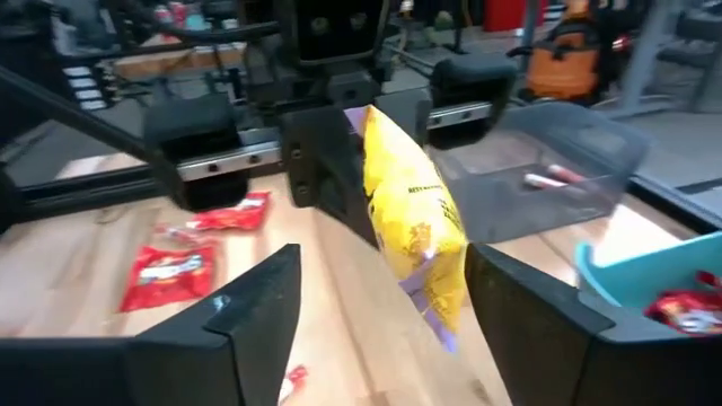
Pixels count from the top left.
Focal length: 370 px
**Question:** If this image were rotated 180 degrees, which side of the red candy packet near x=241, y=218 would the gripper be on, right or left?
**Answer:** left

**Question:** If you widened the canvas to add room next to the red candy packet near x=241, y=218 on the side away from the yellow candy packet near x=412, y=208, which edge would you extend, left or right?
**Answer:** left

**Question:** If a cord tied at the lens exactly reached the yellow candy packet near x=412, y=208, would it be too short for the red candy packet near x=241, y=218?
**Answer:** yes

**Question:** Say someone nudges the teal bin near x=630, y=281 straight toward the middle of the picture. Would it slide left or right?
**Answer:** left

